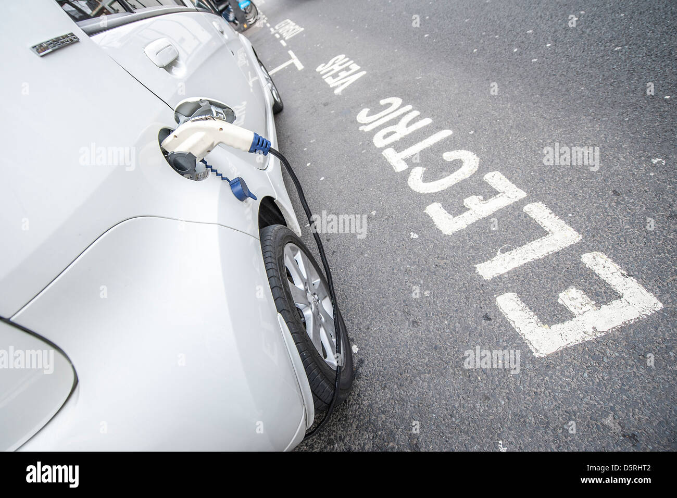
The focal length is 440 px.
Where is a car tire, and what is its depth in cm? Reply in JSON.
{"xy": [308, 313], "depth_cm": 130.0}
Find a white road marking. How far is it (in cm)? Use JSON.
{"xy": [581, 310], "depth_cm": 134.1}
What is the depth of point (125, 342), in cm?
90.1
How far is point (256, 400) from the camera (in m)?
0.952
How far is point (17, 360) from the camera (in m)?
0.793
